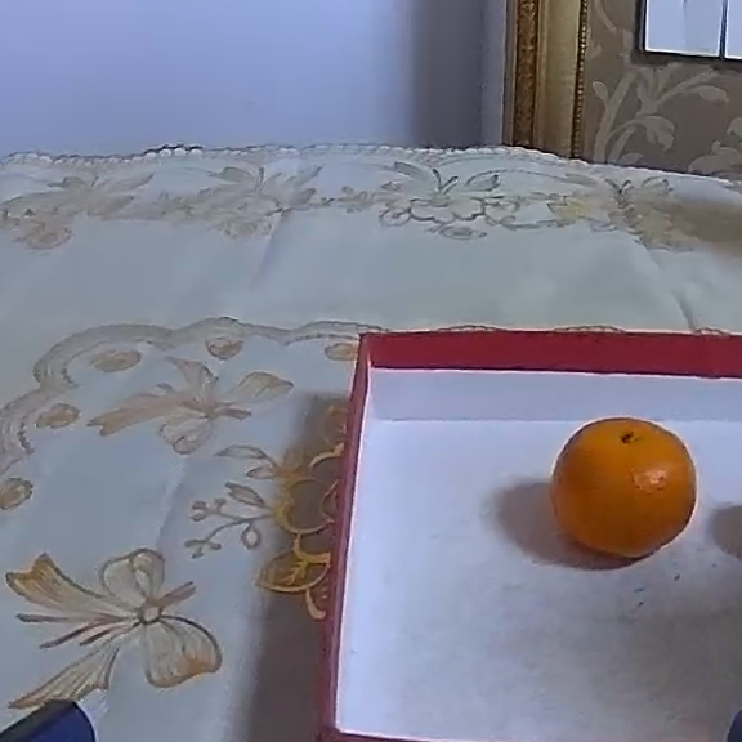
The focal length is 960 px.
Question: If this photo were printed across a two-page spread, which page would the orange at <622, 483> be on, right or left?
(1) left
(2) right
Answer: (2) right

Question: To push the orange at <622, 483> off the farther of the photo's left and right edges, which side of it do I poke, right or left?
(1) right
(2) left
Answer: (1) right

